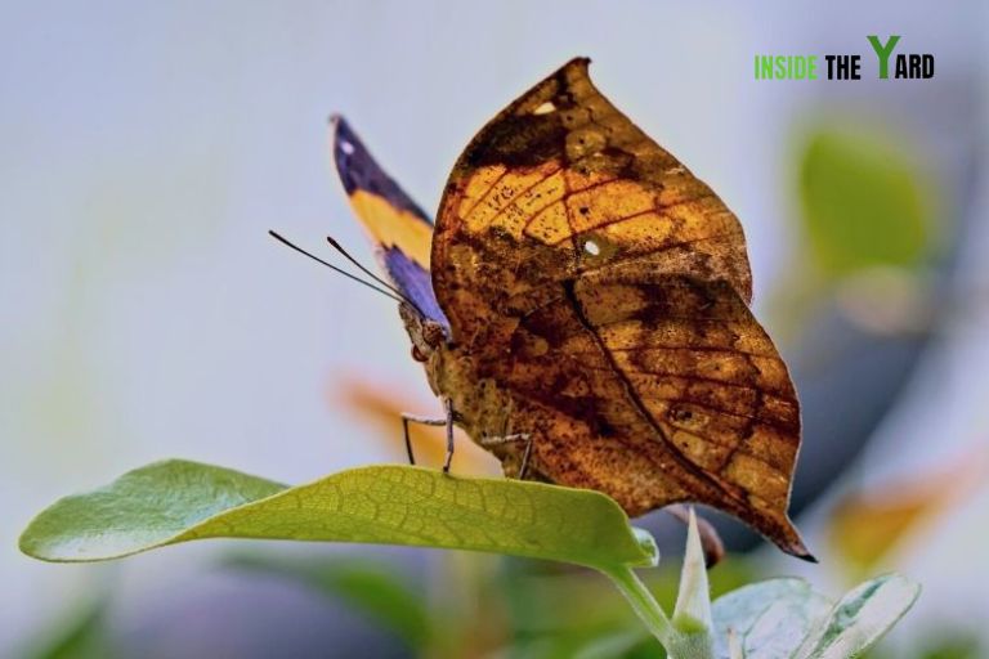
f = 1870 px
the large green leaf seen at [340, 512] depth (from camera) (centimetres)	19.2
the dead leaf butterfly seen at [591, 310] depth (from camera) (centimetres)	22.4
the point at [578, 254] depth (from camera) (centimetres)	22.4
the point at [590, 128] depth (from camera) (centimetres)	21.5
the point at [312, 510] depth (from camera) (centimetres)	19.0
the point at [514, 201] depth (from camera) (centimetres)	22.2
